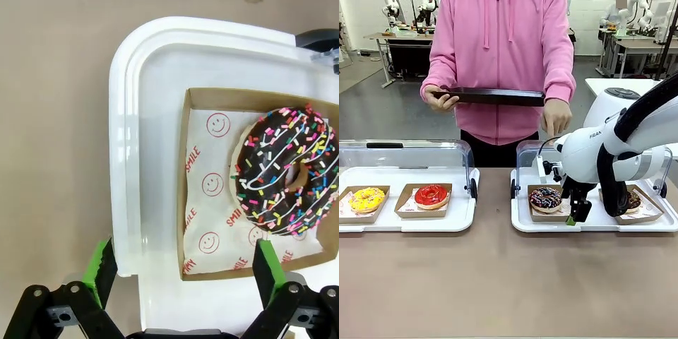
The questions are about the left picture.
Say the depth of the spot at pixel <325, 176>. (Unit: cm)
~15.8 cm
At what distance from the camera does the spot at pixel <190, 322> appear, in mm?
~214 mm
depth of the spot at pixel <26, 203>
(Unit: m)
~0.184 m
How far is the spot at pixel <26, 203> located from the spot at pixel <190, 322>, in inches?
~7.2 in
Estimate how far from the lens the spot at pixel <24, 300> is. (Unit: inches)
~3.5 in
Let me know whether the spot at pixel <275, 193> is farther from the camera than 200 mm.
No
